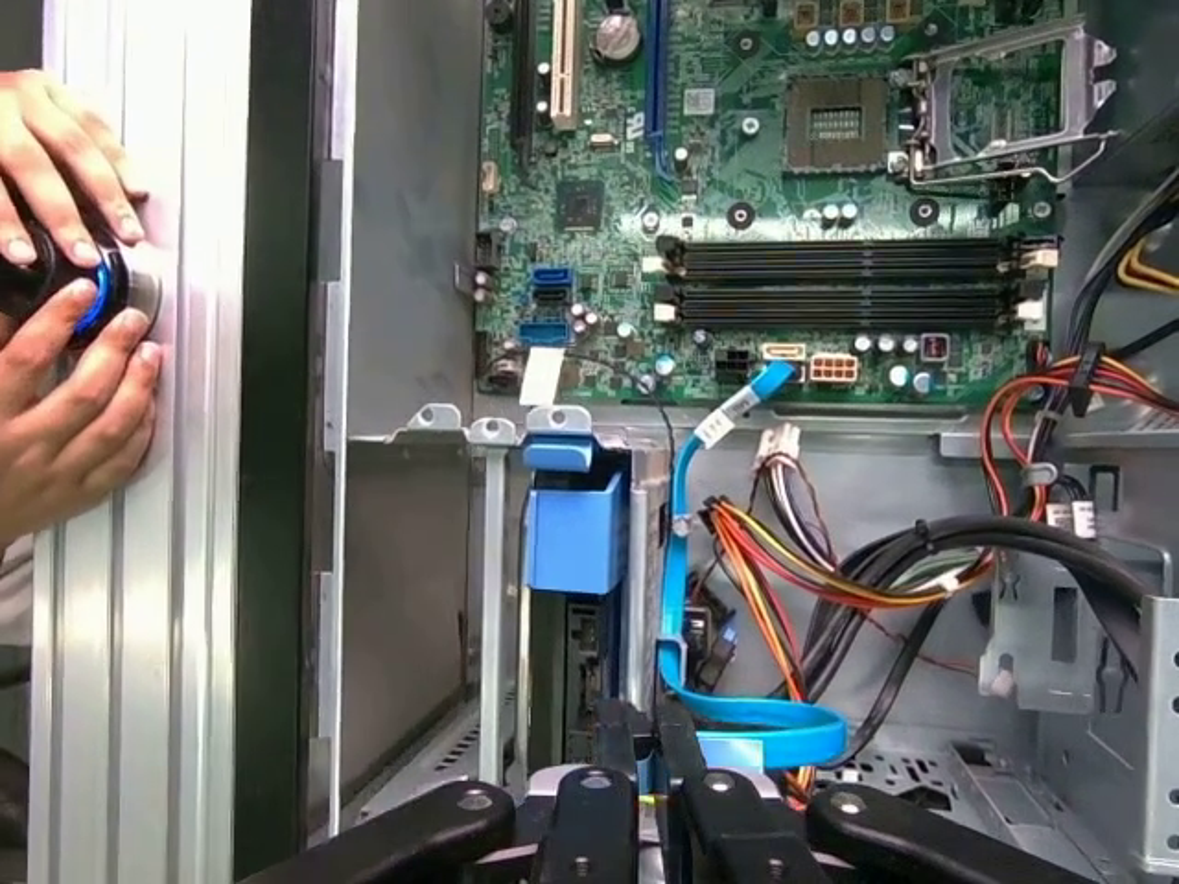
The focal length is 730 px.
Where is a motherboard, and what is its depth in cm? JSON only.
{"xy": [719, 192], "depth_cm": 32.0}
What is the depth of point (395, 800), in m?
0.225
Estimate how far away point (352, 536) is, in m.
0.241
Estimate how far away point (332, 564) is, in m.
0.195
